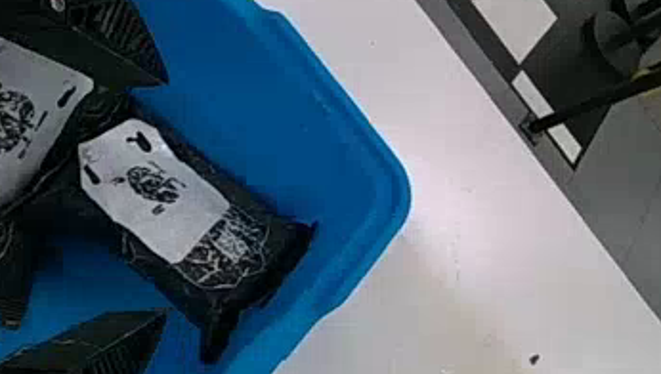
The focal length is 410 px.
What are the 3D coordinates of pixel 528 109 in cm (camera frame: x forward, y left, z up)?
(161.2, -75.5, 29.6)

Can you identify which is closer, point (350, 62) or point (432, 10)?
point (350, 62)

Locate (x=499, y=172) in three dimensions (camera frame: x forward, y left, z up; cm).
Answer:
(34.7, -14.0, 1.2)

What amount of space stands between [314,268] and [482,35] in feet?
5.36

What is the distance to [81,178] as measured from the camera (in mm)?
164

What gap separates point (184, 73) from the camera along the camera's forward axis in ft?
0.76

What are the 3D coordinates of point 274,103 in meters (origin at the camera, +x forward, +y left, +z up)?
(0.213, 0.029, 0.043)

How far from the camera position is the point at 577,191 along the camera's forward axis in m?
1.63

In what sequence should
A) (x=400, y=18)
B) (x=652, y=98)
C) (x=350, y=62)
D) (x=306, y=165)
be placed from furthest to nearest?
(x=652, y=98), (x=400, y=18), (x=350, y=62), (x=306, y=165)

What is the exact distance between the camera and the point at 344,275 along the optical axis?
0.19 m

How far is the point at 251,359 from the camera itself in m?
0.16

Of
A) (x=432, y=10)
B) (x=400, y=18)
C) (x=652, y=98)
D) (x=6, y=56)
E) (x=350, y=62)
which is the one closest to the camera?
(x=6, y=56)

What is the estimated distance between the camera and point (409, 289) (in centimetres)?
28.4

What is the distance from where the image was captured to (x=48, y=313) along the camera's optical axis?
0.19 m

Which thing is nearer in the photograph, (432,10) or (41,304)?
(41,304)

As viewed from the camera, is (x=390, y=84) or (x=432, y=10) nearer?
(x=390, y=84)

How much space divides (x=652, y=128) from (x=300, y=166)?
2342 mm

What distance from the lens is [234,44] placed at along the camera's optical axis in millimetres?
205

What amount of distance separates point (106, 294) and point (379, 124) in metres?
0.21

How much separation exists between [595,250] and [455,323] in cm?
17.8

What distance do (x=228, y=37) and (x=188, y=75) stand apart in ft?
0.13

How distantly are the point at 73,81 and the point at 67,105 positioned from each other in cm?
1.1

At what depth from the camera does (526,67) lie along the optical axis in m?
1.67
